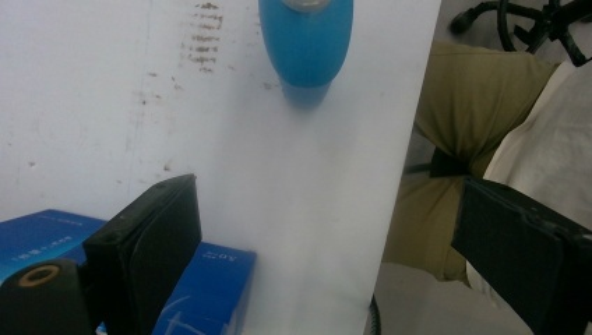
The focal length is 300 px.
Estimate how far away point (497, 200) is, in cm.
8.0
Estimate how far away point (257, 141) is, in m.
0.333
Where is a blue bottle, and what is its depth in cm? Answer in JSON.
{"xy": [305, 24], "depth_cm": 15.3}
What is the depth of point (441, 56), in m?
0.446
